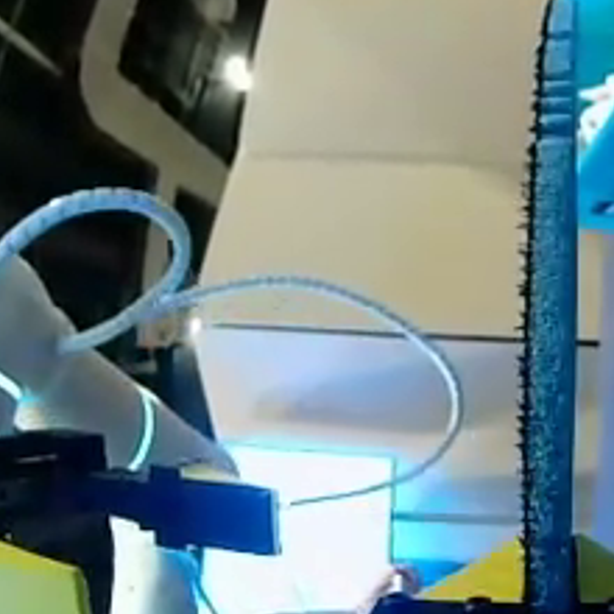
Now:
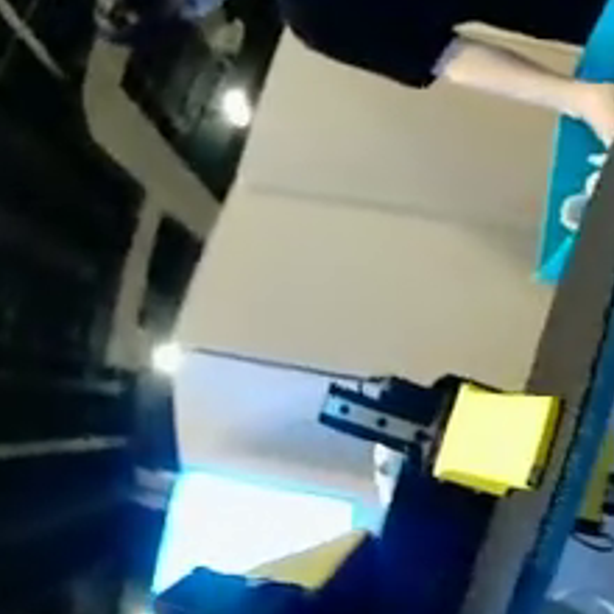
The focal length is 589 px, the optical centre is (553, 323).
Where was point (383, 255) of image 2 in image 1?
[396, 206]
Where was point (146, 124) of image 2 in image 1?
[149, 103]
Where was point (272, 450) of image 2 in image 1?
[307, 414]
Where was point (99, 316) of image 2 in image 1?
[124, 299]
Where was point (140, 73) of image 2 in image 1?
[137, 55]
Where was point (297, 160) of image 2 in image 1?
[297, 120]
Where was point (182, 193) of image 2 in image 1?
[195, 165]
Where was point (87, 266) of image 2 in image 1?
[106, 252]
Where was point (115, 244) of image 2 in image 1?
[133, 225]
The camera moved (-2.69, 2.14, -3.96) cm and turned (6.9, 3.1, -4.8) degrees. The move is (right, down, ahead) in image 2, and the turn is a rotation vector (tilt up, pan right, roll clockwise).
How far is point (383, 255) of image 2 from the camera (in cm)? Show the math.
Same point in image 1: (396, 206)
Lens distortion: too large to triangulate
Estimated depth ≈ 199.8 cm
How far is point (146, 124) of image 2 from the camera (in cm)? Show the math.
Same point in image 1: (149, 103)
Lens distortion: too large to triangulate
Estimated depth ≈ 410.7 cm
